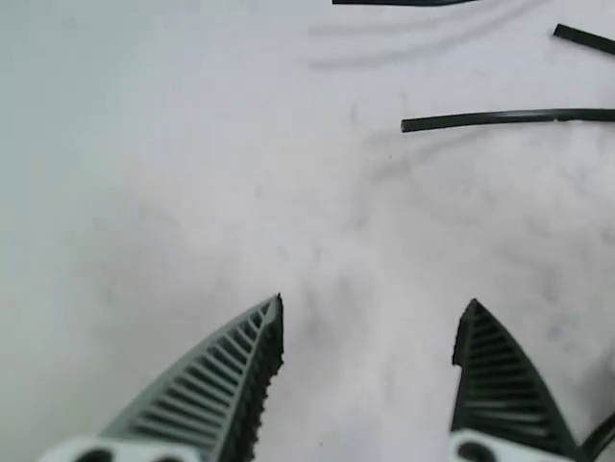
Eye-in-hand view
(1) I'm trying to figure out if the surface at 600,307 or the surface at 130,171 is closer to the camera. Which?
A) the surface at 600,307
B) the surface at 130,171
Solution: A
(2) the depth at the surface at 206,388?
A) 9 centimeters
B) 16 centimeters
C) 5 centimeters
D) 29 centimeters
Solution: A
(3) Tell me the distance between the surface at 206,388 and the surface at 531,165.
A) 14 centimeters
B) 26 centimeters
Solution: A
(4) So how far away from us is the surface at 313,320 in this picture?
A) 16 centimeters
B) 32 centimeters
C) 62 centimeters
D) 8 centimeters
Solution: A
(5) How far into the scene is the surface at 325,314, counting from the camera?
A) 4 centimeters
B) 16 centimeters
C) 8 centimeters
Solution: B
(6) What distance separates the surface at 497,20 from the camera?
A) 30 centimeters
B) 18 centimeters
Solution: B
(7) At what distance from the camera does the surface at 531,165 appear?
A) 44 centimeters
B) 16 centimeters
C) 27 centimeters
Solution: B
